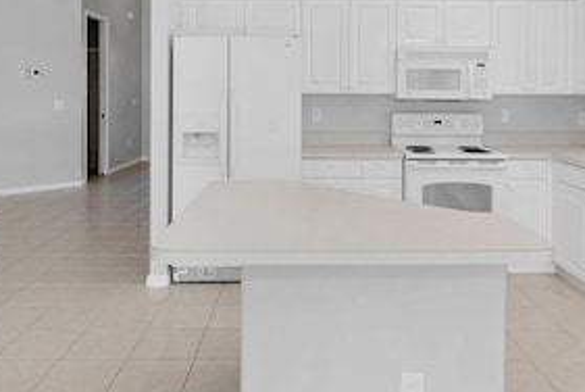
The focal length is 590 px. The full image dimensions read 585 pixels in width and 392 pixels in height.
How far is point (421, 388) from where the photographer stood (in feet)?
6.35

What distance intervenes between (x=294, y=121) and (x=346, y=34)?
974mm

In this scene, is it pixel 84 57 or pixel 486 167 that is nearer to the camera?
pixel 486 167

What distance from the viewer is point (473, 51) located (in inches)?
173

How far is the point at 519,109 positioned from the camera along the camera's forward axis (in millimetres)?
4832

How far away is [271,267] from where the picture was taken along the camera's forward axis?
1.90m

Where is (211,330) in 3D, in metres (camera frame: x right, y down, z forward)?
(-0.44, 0.72, 3.38)

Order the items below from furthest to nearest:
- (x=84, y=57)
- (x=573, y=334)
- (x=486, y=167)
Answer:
(x=84, y=57), (x=486, y=167), (x=573, y=334)

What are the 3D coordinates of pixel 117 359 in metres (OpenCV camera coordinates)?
(-0.85, 0.78, 3.04)

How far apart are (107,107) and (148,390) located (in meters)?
7.18

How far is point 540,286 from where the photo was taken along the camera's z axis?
415 cm

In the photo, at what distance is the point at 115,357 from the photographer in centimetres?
306

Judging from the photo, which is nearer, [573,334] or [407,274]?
[407,274]

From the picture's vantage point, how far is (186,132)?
402cm

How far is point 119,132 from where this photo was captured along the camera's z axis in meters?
9.76

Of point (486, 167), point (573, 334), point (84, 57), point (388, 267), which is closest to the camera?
point (388, 267)

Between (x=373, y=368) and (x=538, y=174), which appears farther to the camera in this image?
(x=538, y=174)

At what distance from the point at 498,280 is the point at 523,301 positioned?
7.15 feet

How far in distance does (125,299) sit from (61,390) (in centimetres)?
117

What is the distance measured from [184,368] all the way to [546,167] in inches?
113

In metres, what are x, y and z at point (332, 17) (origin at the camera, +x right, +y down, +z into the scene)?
(0.31, -1.40, 4.47)

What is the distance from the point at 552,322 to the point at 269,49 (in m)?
2.44

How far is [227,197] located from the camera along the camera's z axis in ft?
7.71
